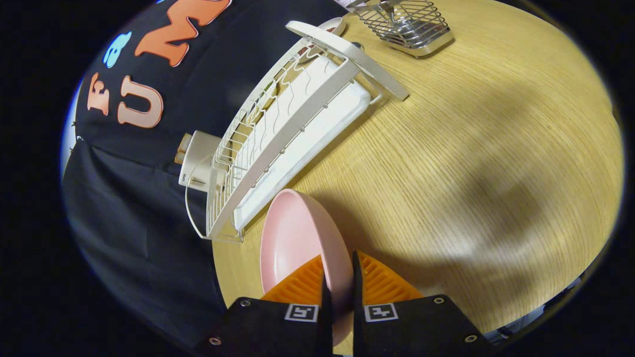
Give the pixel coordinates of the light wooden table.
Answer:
(459, 161)

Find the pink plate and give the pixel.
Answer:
(296, 244)

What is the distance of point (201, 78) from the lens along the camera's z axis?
1.723 ft

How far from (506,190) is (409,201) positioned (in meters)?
0.079

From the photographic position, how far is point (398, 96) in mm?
158

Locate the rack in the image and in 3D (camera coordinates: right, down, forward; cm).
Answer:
(287, 126), at (-2.6, -5.0, 15.7)

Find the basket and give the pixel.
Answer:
(409,19)

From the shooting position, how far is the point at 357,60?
114 mm

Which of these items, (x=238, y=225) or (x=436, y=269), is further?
(x=238, y=225)

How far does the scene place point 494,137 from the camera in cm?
9.6

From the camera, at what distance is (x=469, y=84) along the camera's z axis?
0.115 m

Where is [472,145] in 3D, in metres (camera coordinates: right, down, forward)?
(0.115, -0.028, 0.109)

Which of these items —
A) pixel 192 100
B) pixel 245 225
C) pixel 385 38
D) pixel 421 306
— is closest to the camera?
pixel 421 306

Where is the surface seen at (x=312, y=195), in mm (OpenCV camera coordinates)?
(-7, 22, 228)

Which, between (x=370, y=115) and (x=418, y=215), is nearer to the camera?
(x=418, y=215)

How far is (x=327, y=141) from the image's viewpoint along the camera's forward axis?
208mm

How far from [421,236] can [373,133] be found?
12.1cm

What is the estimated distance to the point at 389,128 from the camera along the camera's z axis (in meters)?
0.173

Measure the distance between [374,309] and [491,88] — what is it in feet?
0.668

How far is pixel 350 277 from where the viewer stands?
100mm

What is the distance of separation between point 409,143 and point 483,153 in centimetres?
6.7
